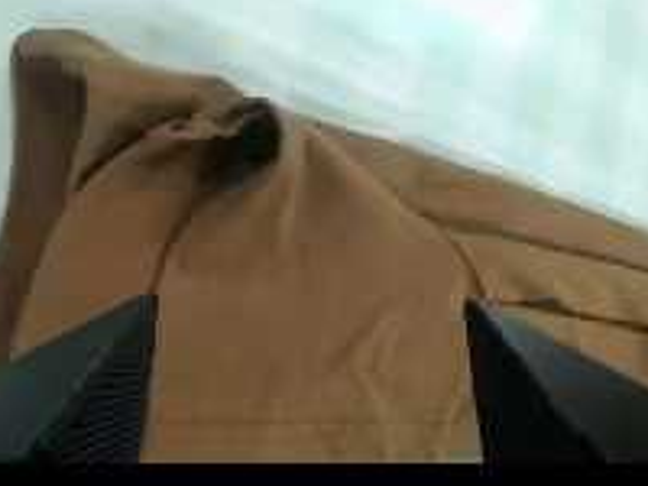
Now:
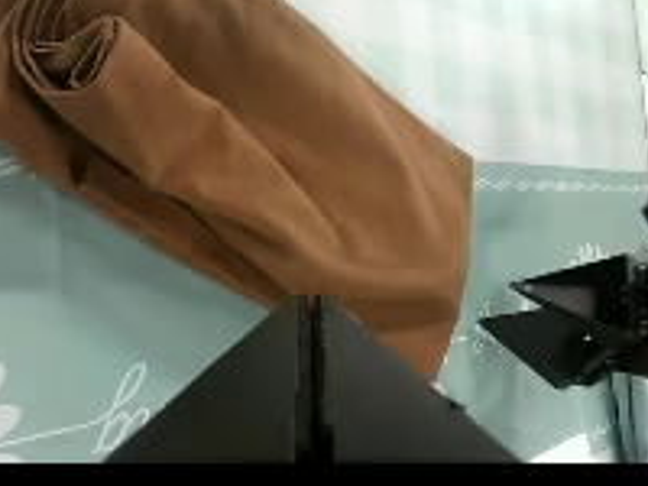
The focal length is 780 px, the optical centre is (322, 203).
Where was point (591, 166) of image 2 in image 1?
out of view
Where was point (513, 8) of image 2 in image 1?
out of view
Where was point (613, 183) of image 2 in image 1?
out of view
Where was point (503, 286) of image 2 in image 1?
out of view
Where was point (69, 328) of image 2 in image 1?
out of view
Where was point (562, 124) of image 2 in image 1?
out of view
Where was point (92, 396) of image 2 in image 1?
out of view
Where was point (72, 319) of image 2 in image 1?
out of view
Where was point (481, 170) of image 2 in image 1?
out of view
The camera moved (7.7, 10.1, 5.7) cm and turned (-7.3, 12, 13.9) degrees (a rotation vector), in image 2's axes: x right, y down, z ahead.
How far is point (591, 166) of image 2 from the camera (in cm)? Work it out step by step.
Match in image 1: out of view, so can't triangulate
Estimated depth ≈ 76.7 cm
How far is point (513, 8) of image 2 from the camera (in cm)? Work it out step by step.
Match in image 1: out of view, so can't triangulate
Estimated depth ≈ 68.3 cm
